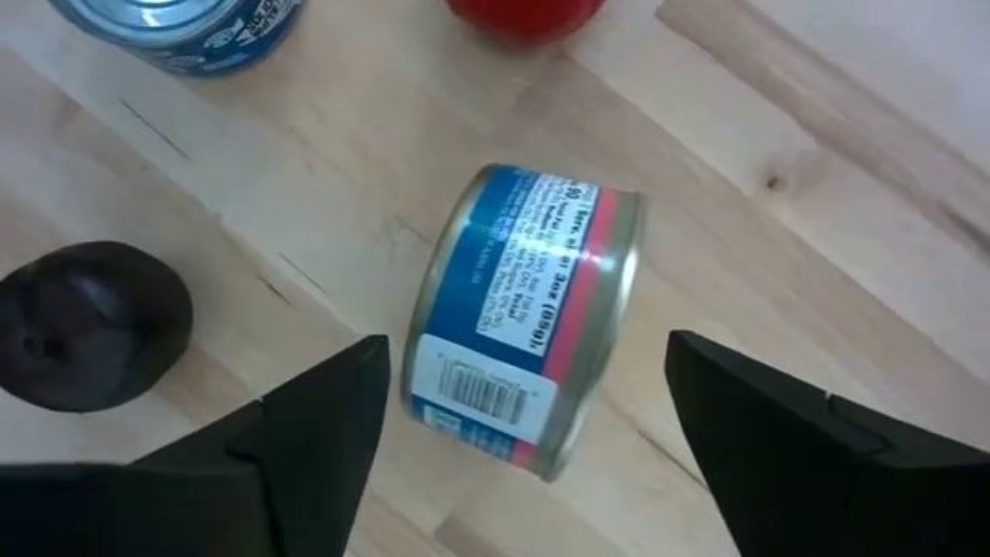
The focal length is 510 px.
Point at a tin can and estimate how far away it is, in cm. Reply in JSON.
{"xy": [518, 316], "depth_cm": 10.9}
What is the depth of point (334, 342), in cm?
19.6
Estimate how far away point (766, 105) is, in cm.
18.3
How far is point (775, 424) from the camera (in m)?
0.07
